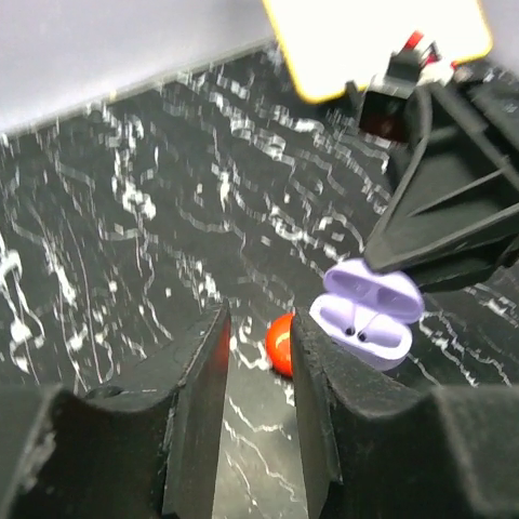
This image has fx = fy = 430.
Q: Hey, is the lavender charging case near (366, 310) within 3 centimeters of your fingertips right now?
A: nope
